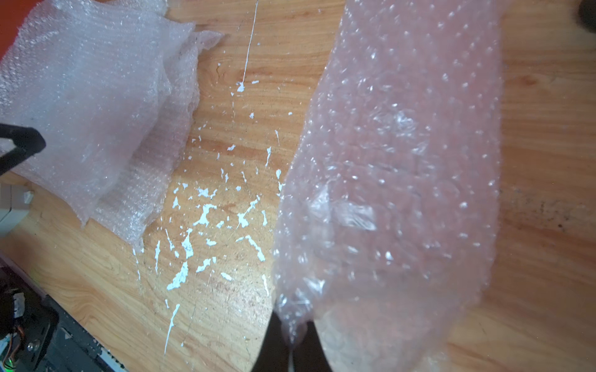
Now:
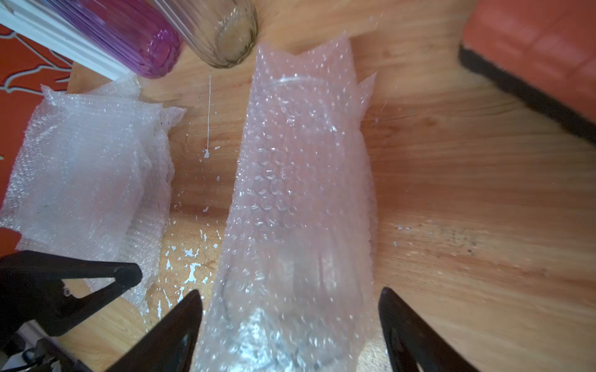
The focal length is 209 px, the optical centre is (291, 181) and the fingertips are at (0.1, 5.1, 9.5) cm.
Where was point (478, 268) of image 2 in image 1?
[568, 246]
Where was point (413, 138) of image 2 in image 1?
[505, 96]
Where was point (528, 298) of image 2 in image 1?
out of view
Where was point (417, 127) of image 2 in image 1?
[511, 85]
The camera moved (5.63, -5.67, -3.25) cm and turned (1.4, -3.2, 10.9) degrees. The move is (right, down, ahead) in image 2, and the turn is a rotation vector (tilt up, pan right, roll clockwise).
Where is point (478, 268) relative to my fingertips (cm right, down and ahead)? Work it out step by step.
Match in image 1: (568, 246)
Lens distortion: small
Corrected for the turn = (568, 246) rotated by (-1.4, 3.2, -10.9) degrees = (613, 198)
Parallax in x = 613 − 478 = 135 px
Pixels from centre = 613 − 291 = 322 px
Depth = (focal length × move right − pixels from centre × move ahead) / parallax = (209 × 5.63 − 322 × (-3.25)) / 135 = (1176.67 − (-1046.5)) / 135 = 2223.17 / 135 = 16.5 cm
Right of the camera ≈ 14.8 cm
Down from the camera ≈ 6.4 cm
From the fingertips = (right, down, depth) − fingertips = (14.8, 6.4, 16.5) − (0.1, 5.1, 9.5) = (14.7, 1.3, 7.0) cm
Between the fingers? no
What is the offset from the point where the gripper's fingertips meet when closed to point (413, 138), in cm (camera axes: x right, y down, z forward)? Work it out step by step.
Match in image 1: (505, 96)
Lens distortion: small
Corrected for the turn = (505, 96) rotated by (-1.4, 3.2, -10.9) degrees = (506, 55)
Parallax in x = 506 − 413 = 93 px
Pixels from centre = 506 − 291 = 215 px
Depth = (focal length × move right − pixels from centre × move ahead) / parallax = (209 × 5.63 − 215 × (-3.25)) / 93 = (1176.67 − (-698.75)) / 93 = 1875.42 / 93 = 20.2 cm
Right of the camera ≈ 11.8 cm
Down from the camera ≈ -4.0 cm
From the fingertips = (right, down, depth) − fingertips = (11.8, -4.0, 20.2) − (0.1, 5.1, 9.5) = (11.7, -9.1, 10.7) cm
Between the fingers? no
